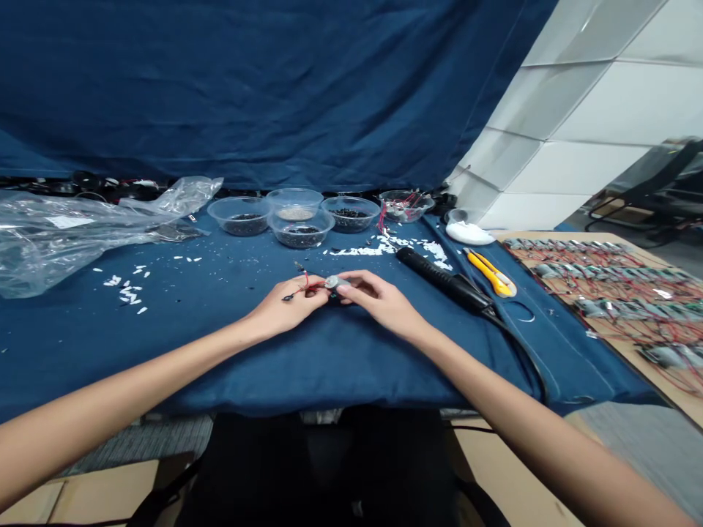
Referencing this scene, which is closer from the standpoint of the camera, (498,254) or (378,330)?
(378,330)

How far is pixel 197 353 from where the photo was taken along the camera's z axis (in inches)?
7.91

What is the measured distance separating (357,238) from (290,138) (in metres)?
0.355

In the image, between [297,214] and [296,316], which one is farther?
[297,214]

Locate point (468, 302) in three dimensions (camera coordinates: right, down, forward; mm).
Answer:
(189, 86, 410)

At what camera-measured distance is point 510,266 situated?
0.533 meters

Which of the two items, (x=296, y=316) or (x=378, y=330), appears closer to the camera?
(x=296, y=316)

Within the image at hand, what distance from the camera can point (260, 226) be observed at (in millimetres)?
509

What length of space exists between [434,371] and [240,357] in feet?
0.815

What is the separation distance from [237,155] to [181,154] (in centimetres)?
13.7

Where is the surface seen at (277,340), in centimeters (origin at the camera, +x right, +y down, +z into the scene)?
(-10.1, 14.0, 30.3)

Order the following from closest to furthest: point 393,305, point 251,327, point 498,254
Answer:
point 251,327 → point 393,305 → point 498,254

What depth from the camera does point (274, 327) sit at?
0.241 meters

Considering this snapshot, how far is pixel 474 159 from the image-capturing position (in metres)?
0.641

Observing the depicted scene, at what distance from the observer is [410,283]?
1.472 ft

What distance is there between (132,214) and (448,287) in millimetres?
671

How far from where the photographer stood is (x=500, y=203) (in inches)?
23.44

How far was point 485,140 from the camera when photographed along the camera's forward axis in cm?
60.5

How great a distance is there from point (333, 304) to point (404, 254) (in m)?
0.211

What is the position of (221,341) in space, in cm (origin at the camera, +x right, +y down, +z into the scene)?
(-13.0, 10.4, 21.5)

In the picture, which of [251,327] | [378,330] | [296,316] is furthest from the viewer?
[378,330]

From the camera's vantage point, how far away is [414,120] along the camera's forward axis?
1.708 ft

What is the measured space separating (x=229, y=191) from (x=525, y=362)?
79.6 centimetres
